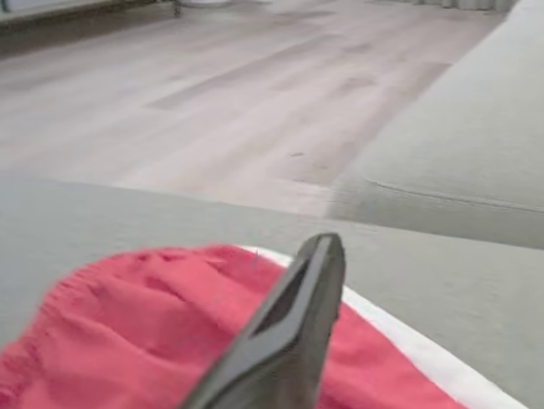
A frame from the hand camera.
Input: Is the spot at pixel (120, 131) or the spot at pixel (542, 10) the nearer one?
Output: spot at pixel (542, 10)
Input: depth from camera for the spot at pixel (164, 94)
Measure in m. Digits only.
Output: 2.06
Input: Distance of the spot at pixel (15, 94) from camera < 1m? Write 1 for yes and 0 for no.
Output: 0
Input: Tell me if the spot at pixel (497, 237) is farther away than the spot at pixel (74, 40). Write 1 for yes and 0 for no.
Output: 0
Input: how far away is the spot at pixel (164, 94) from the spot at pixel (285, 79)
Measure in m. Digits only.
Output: 0.39
